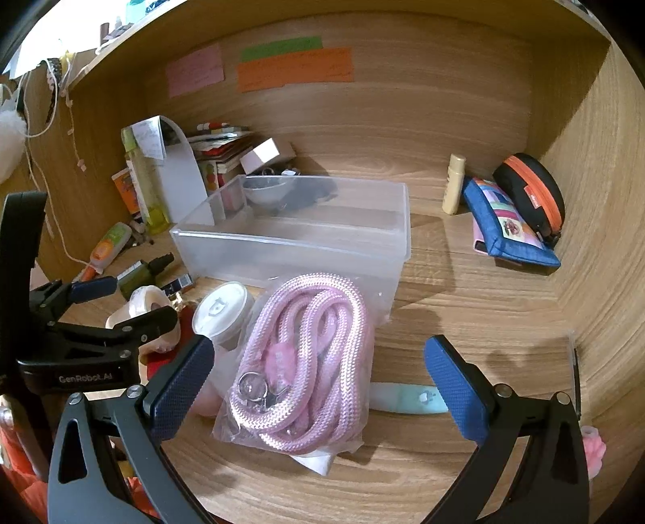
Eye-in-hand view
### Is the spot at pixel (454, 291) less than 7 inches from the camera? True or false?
False

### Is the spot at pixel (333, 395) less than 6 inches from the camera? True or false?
True

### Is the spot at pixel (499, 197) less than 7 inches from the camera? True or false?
False

